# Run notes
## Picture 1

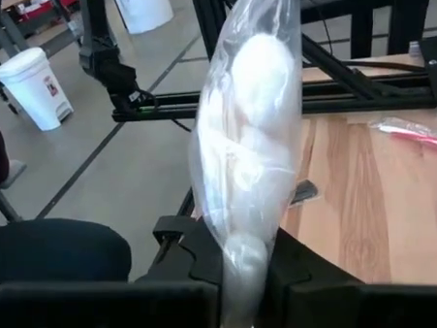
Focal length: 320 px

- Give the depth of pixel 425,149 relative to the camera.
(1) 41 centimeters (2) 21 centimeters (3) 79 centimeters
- 1
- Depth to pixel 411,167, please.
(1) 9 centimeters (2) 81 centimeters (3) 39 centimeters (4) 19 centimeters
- 3
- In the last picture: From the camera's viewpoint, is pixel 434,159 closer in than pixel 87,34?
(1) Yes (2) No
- 1
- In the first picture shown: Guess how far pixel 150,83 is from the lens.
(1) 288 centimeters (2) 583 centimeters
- 1
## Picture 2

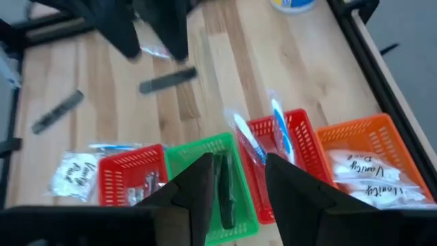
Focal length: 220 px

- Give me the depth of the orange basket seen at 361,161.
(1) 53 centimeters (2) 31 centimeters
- 2
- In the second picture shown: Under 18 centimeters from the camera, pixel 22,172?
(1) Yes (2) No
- 2
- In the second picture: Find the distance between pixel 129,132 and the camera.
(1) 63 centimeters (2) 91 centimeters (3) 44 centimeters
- 3
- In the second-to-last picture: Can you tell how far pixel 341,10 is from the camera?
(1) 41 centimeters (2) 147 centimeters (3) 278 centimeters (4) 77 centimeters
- 4
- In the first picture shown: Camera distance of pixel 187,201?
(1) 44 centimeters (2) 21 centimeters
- 1
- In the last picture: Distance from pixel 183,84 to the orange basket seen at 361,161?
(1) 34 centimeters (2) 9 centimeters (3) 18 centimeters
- 1
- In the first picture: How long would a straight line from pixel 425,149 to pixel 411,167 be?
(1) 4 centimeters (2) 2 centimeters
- 1
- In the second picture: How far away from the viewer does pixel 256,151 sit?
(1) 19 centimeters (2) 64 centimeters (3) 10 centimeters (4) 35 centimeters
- 4
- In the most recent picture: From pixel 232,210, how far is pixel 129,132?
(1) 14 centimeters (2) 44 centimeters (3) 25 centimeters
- 3
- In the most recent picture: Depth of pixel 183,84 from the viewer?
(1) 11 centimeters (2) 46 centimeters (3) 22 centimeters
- 2
